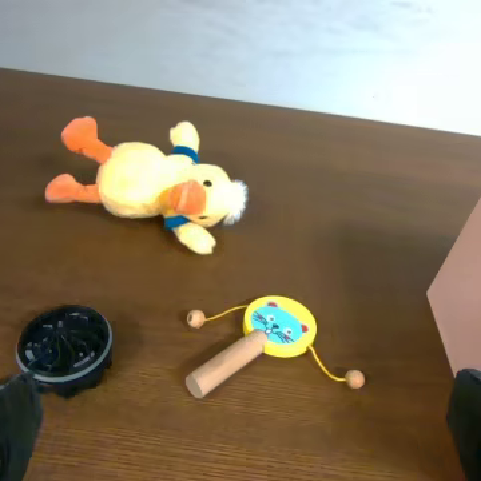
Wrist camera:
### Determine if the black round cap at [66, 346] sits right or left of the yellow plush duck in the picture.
left

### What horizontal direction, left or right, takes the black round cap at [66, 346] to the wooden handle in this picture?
right

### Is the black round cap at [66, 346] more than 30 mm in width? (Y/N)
Y

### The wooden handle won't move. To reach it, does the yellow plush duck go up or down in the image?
down

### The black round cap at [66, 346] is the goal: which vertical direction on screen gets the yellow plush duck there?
down

